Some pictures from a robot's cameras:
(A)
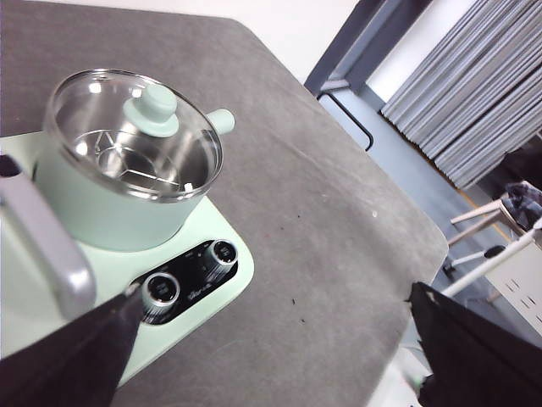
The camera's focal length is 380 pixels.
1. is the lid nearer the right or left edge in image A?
left
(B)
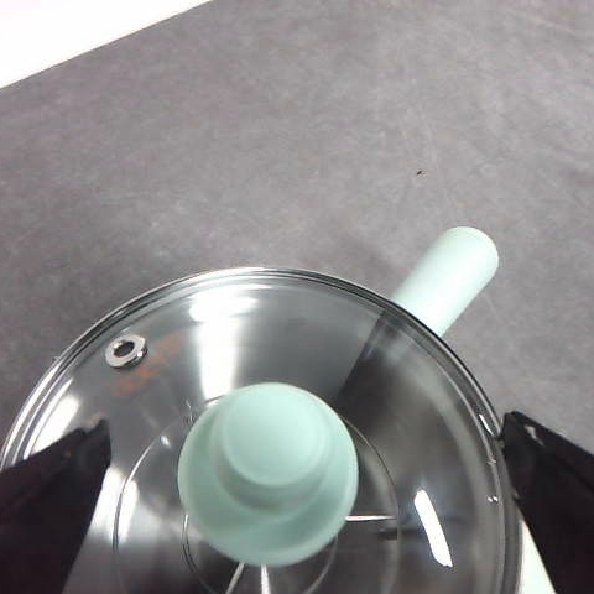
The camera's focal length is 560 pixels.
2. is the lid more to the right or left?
right
